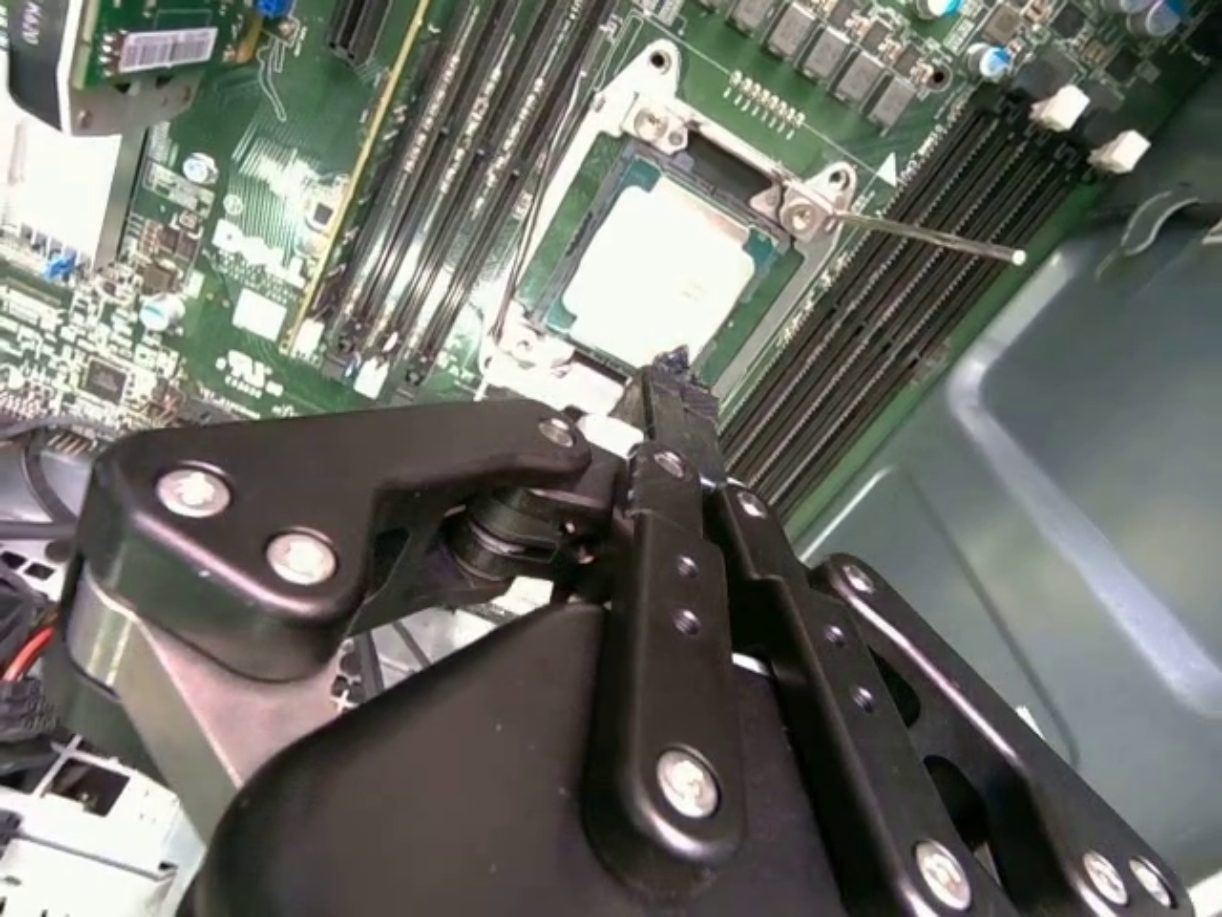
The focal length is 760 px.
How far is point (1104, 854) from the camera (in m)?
0.086
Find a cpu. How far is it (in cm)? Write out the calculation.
Pixel: (659, 268)
Edge pixels: (611, 352), (706, 206)
Apparent size = sqrt((706 - 611)^2 + (352 - 206)^2) = 174 px
Real size ≈ 4.7 cm
Depth = focal length * real size / apparent size = 760 * 4.7 / 174 = 20.5 cm
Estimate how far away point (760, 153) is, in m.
0.196
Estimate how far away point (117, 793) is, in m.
0.232
